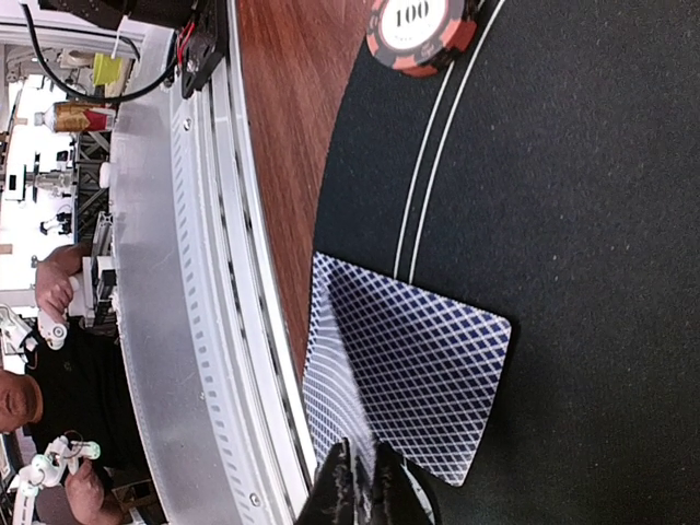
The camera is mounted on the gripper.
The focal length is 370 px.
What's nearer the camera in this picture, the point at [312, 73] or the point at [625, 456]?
the point at [625, 456]
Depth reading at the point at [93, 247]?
~65.3 centimetres
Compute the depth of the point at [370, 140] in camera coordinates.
~13.0 centimetres
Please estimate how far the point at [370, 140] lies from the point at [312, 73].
~5.7 centimetres
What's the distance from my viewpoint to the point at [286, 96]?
~17.3 centimetres
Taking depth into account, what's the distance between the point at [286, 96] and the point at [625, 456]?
~19.9 centimetres
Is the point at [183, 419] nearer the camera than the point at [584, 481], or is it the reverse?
the point at [584, 481]
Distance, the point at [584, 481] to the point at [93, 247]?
~85.0 centimetres
